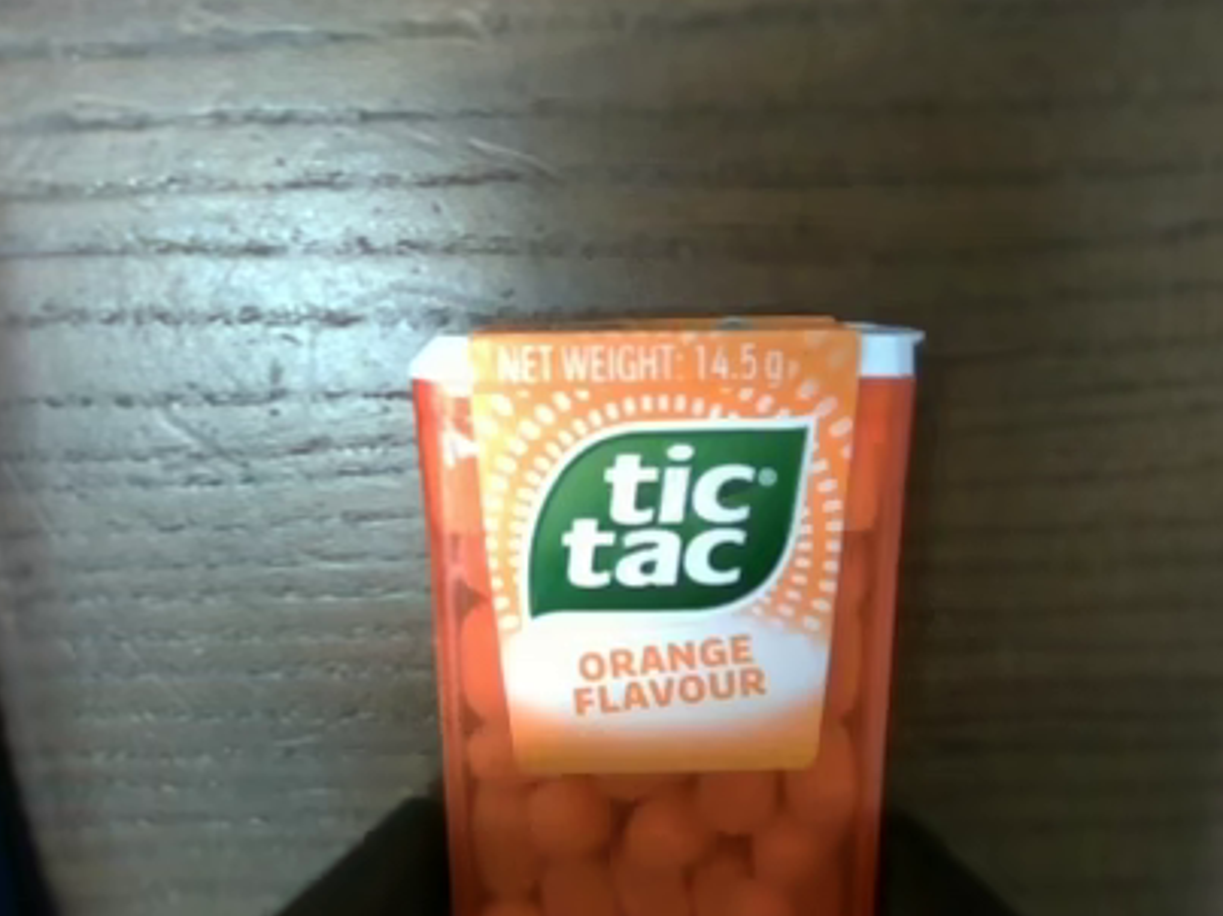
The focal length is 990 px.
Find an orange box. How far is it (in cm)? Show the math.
Position in the image: (666, 456)
Endpoints: (441, 682), (887, 682)
Size in the image = 887 − 441 = 446 px
Real size ≈ 3.5 cm
Distance from the camera = focal length × real size / size in the image = 990 × 3.5 / 446 = 7.8 cm
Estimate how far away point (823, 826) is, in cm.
7.8
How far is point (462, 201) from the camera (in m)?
0.08
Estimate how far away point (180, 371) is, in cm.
8.5
